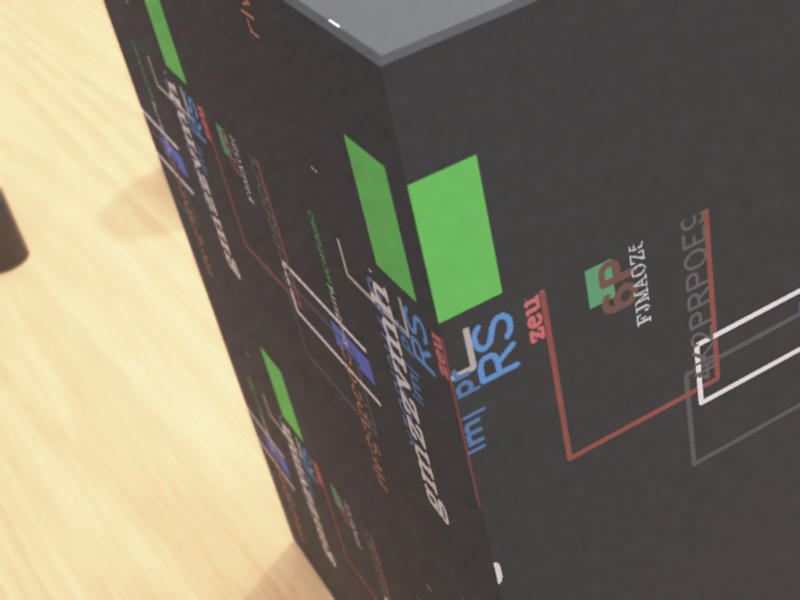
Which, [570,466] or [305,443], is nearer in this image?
[570,466]

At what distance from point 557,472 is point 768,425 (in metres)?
0.04

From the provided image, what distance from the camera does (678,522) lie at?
0.695 ft

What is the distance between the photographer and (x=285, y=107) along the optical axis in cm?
19.0

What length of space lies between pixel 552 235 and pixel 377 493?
0.09m

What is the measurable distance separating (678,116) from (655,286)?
26 mm

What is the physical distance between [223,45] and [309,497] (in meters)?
0.15

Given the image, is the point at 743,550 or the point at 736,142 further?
the point at 743,550

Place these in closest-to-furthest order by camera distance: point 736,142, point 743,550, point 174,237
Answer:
point 736,142 < point 743,550 < point 174,237

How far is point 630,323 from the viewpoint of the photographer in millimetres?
185

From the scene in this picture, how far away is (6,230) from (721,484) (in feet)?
1.28

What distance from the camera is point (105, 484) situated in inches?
16.54

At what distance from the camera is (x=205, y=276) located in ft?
1.05

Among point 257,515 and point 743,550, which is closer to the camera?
point 743,550

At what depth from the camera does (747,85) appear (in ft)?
0.57

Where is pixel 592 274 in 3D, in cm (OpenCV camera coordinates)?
(2.6, -0.3, 17.8)

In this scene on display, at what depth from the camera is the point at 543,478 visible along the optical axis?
7.54 inches

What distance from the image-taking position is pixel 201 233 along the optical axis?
299 mm

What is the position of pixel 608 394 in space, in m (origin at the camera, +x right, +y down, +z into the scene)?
(0.030, 0.014, 0.190)

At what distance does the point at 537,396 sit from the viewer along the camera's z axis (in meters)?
0.18

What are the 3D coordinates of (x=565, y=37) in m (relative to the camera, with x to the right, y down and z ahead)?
(0.020, -0.032, 0.157)

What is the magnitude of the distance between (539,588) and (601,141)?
74 millimetres

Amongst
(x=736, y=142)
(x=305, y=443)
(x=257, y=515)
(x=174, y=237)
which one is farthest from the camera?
(x=174, y=237)
